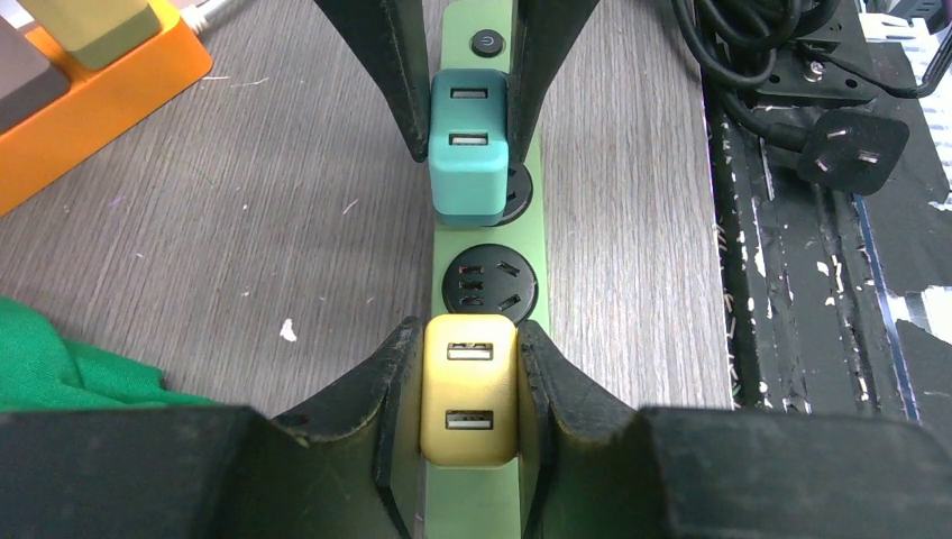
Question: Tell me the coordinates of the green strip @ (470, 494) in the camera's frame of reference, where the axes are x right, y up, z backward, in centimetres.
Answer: (-0.2, -7.2, -15.7)

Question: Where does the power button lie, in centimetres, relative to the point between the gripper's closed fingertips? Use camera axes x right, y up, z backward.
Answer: (0.8, 12.6, -7.6)

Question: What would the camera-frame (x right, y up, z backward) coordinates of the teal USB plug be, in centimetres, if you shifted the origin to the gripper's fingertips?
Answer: (0.0, 7.1, -0.7)

